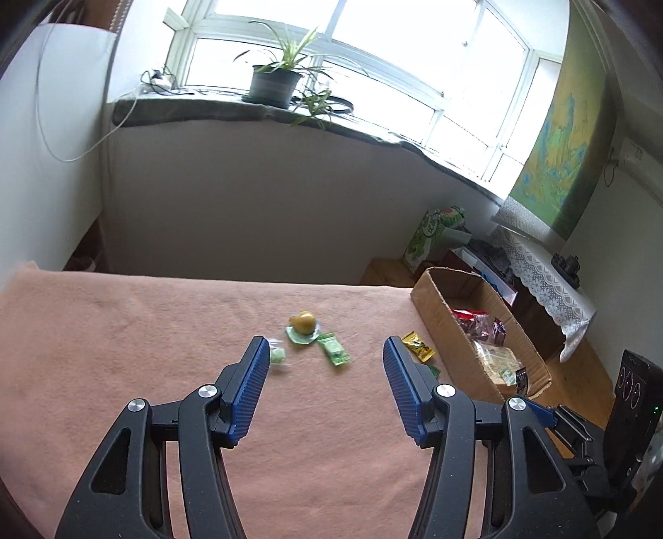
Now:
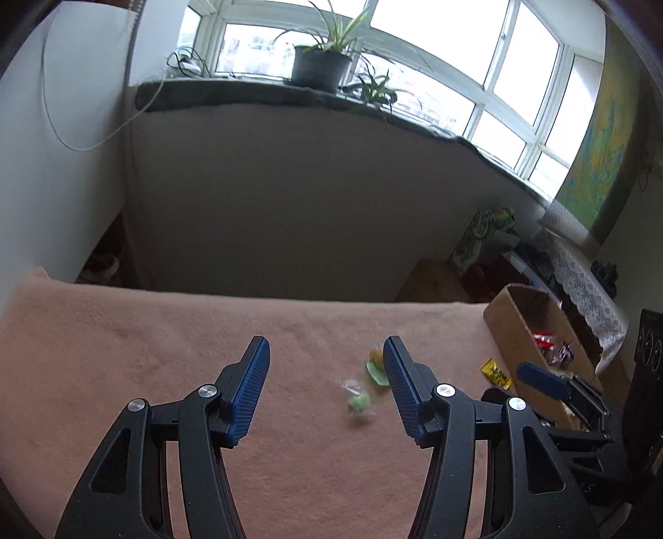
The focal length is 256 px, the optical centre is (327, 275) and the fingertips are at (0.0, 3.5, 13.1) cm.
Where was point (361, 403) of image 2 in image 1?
[277, 355]
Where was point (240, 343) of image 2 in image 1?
[188, 309]
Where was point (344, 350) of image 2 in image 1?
[269, 316]
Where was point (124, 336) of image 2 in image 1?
[104, 307]
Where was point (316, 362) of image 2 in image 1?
[245, 325]
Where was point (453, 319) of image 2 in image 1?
[377, 298]
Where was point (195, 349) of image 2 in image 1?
[155, 314]
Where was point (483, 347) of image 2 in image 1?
[407, 323]
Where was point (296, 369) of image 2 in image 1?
[229, 329]
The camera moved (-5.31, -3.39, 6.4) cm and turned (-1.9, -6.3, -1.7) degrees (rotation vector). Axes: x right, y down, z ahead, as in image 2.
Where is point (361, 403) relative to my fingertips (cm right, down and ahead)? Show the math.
Match in image 1: (277, 355)
Lens distortion: too large to triangulate
Estimated depth ≈ 19.5 cm
Right of the camera ≈ 2.9 cm
Down from the camera ≈ 10.7 cm
Offset = (right, down, depth) − fingertips = (2.9, 10.7, 19.5) − (0.0, 3.5, 13.1) = (2.9, 7.2, 6.4) cm
Between the fingers? no
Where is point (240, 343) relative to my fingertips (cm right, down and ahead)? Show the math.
Match in image 1: (188, 309)
Lens distortion: noticeable, but triangulation still works here
With the camera's turn undone = (188, 309) rotated by (1.9, 6.3, 1.7) degrees = (222, 295)
Shift in y = 295 − 343 = -48 px
Pixels from centre = 295 − 275 = 20 px
Depth = (focal length × move down − pixels from centre × move ahead) ÷ shift = (256 × (-3.39) − 20 × 6.4) ÷ (-48) = (-867.84 − 128) ÷ (-48) = -995.84 ÷ (-48) = 20.7 cm
Right of the camera ≈ -7.5 cm
Down from the camera ≈ 5.8 cm
Offset = (right, down, depth) − fingertips = (-7.5, 5.8, 20.7) − (0.0, 3.5, 13.1) = (-7.5, 2.3, 7.6) cm
Between the fingers? no
